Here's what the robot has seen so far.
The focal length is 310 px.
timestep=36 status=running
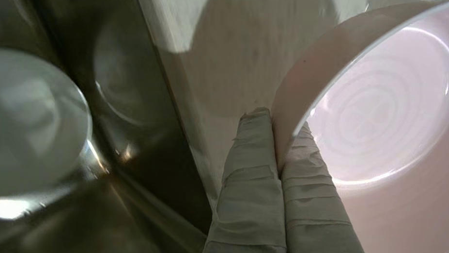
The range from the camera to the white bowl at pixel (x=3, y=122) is 30.2 cm.
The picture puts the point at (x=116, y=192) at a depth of 36.1 cm.
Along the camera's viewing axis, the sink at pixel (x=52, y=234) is 32.6 cm out.
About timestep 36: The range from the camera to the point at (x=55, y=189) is 33.9 cm.
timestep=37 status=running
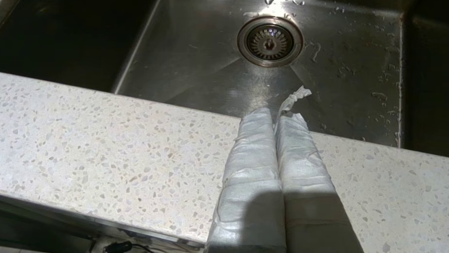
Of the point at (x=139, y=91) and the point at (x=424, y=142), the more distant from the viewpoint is the point at (x=139, y=91).
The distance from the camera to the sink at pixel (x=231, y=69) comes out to 54.2 cm.
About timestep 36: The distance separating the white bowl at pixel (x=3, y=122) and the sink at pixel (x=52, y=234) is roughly 12.0 cm.
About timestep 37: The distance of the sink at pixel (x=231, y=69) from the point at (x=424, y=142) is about 31.5 cm.
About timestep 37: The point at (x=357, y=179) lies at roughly 21.1 cm from the camera.
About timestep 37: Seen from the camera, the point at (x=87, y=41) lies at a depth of 45.8 cm.
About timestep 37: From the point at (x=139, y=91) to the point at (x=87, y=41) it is 11.4 cm.
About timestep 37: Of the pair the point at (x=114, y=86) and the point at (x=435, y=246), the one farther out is the point at (x=114, y=86).
